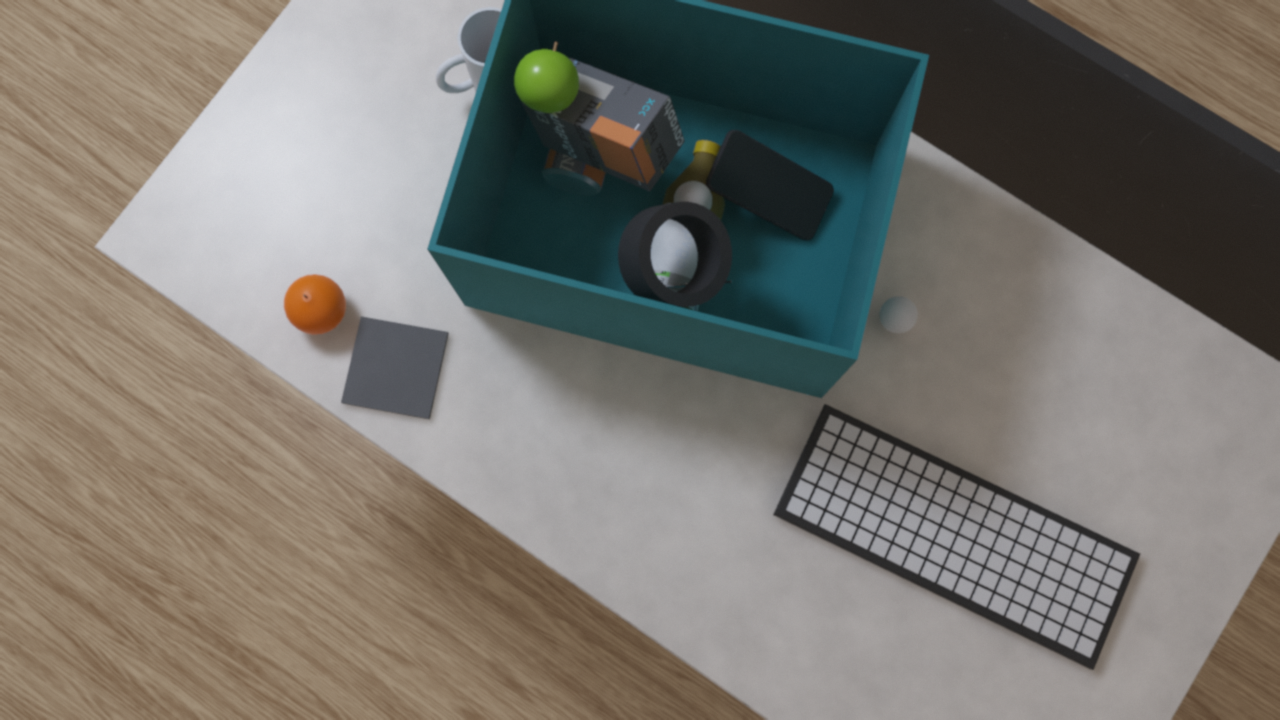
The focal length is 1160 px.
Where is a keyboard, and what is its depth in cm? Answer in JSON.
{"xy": [958, 536], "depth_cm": 120.4}
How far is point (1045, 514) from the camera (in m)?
1.211
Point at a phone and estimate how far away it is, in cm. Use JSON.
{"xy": [769, 185], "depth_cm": 124.4}
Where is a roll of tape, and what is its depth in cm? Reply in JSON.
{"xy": [706, 246], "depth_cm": 116.3}
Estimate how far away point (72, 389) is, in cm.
202.6
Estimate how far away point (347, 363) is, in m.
1.261
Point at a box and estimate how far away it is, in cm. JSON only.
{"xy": [613, 127], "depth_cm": 112.2}
